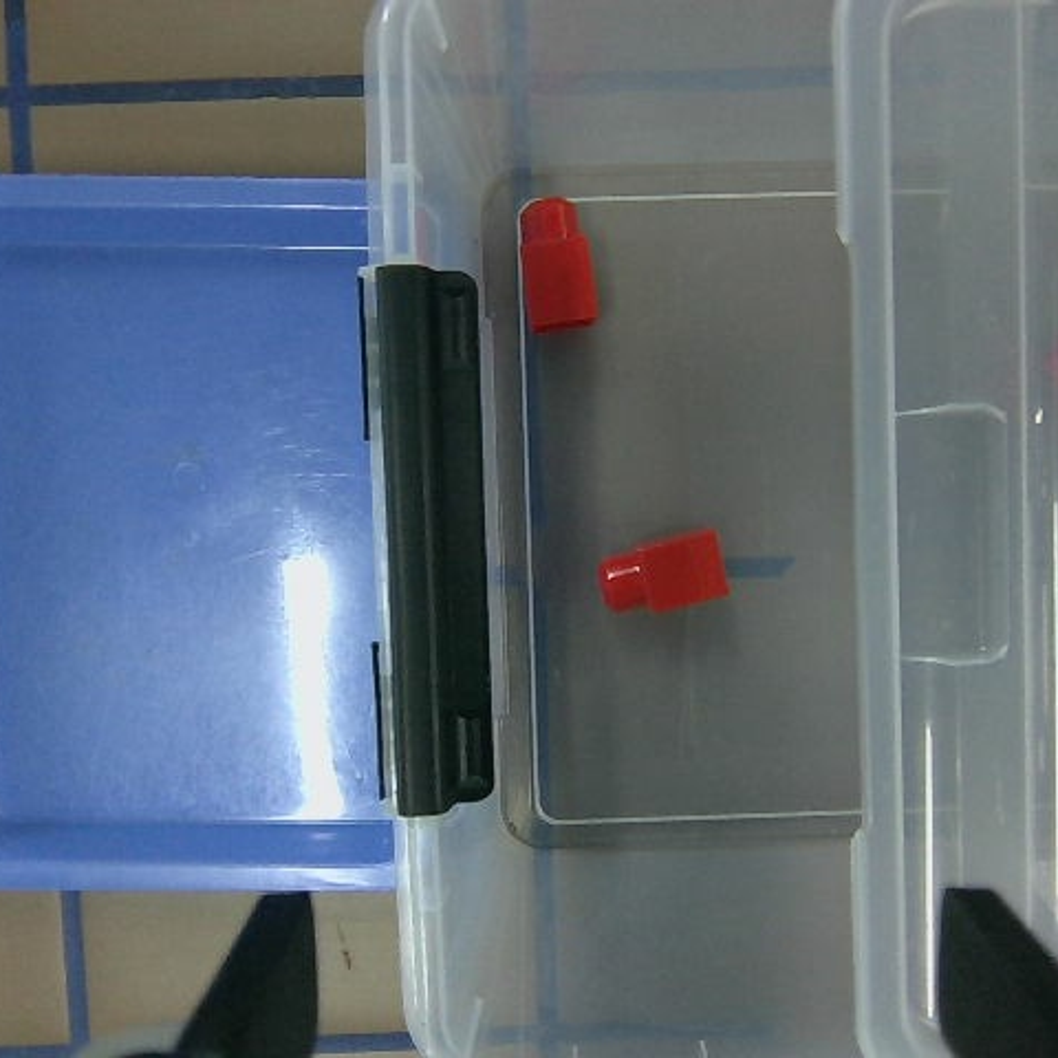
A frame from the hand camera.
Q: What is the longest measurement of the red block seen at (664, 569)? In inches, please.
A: 2.3 inches.
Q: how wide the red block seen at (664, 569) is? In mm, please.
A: 34 millimetres.
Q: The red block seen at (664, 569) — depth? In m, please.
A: 0.469 metres.
